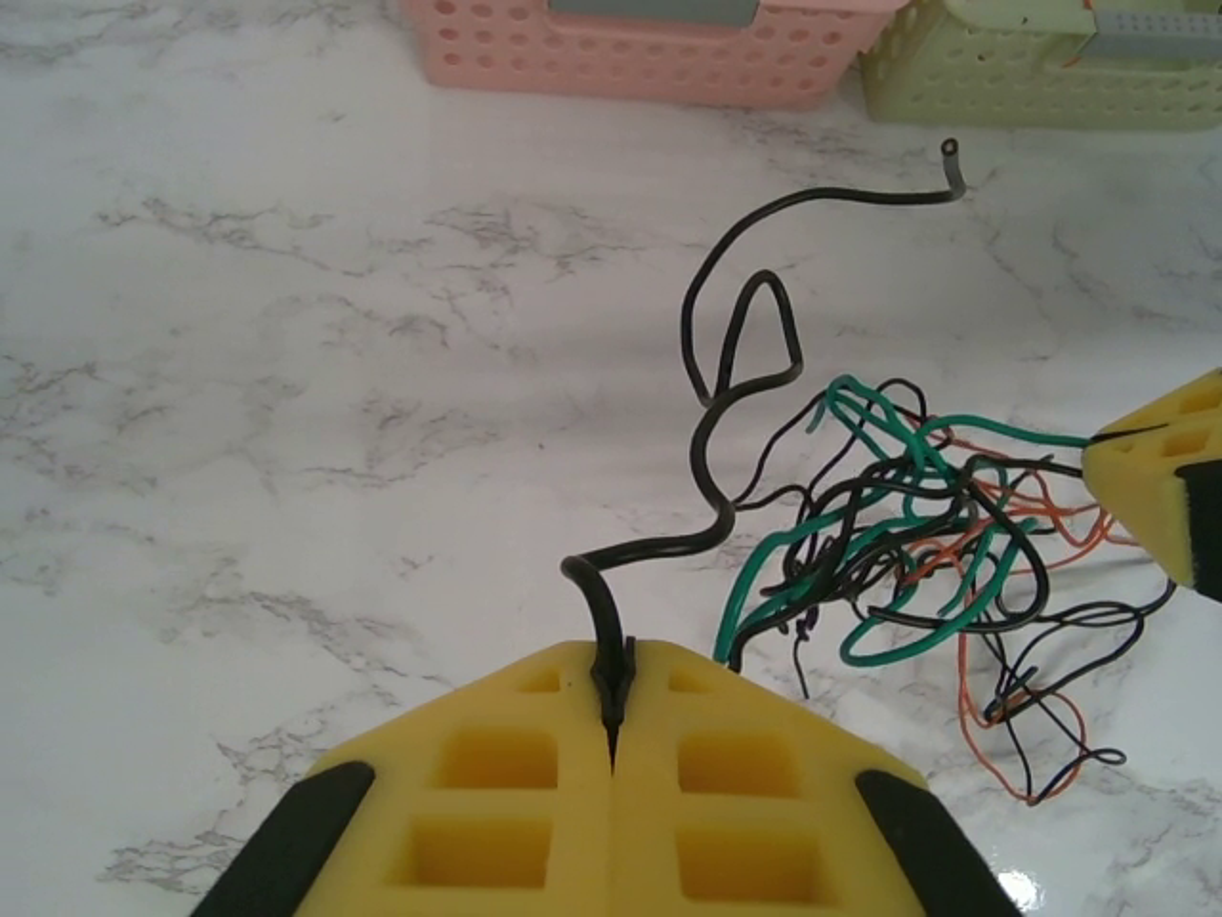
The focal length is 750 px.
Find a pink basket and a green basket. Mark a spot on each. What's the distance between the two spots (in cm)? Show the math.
Pink basket: pixel (783, 62), depth ≈ 32.7 cm
Green basket: pixel (957, 62), depth ≈ 32.1 cm
Offset across the image ≈ 7.5 cm
Depth offset = 32.7 − 32.1 = 0.6 cm
Straight-line distance = √(offset across the image² + depth offset²) = √(7.5² + 0.6²) = 7.5 cm
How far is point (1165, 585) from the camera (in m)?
0.335
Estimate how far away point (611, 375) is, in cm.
32.8
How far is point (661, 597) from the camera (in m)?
0.310
